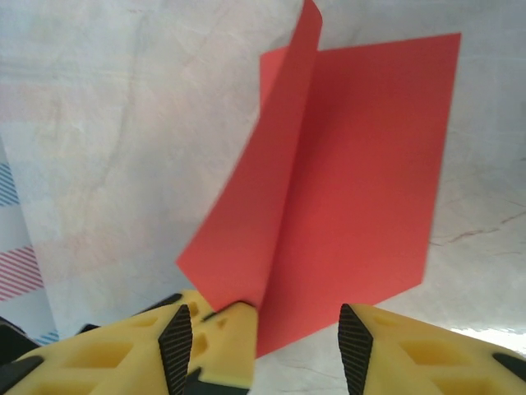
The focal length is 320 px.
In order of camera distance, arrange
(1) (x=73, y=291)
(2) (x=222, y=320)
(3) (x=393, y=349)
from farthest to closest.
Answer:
(1) (x=73, y=291), (2) (x=222, y=320), (3) (x=393, y=349)

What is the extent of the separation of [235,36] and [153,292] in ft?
0.77

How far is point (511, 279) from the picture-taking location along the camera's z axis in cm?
11.7

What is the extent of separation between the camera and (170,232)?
266mm

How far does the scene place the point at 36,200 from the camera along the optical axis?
519 mm

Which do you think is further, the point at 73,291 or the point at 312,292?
the point at 73,291

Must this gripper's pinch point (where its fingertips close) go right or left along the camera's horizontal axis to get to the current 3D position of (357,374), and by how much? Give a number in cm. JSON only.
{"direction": "right", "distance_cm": 2.2}

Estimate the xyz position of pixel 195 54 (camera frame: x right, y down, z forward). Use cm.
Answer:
(-4.1, -9.2, 20.6)

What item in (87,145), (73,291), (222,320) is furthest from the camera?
(73,291)

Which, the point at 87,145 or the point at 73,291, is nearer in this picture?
the point at 87,145

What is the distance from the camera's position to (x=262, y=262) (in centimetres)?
15.3

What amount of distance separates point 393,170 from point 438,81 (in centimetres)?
3.7

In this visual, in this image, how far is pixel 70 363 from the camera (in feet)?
0.20

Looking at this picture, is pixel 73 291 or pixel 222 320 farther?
pixel 73 291

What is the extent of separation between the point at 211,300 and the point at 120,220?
209 mm

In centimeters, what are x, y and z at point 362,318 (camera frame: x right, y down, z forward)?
(2.5, 2.9, 7.8)

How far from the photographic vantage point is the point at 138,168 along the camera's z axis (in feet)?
0.92

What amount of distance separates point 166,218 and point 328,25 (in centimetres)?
18.7

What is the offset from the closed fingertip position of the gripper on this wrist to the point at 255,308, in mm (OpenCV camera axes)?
(-4, 22, 74)

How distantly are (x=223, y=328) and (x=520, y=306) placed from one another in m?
0.12

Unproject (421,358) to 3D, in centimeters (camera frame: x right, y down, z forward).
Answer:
(3.6, 3.6, 7.1)

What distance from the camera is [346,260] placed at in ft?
0.52

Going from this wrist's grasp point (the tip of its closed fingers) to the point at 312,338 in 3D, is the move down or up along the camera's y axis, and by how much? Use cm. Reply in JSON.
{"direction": "down", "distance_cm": 4.6}

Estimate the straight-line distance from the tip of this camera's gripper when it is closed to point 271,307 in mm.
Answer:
103

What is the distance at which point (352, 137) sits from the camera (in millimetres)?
145

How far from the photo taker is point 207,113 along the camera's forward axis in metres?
0.21

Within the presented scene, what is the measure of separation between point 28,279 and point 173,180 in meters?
0.55
